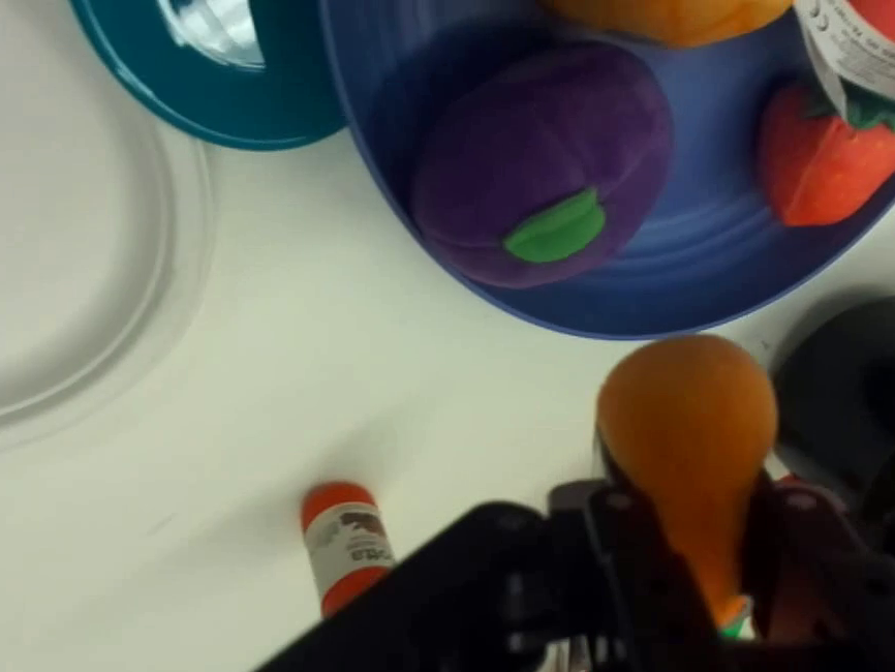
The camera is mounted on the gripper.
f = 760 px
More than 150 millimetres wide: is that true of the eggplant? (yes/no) No.
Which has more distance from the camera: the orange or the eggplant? eggplant
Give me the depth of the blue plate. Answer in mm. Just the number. 312
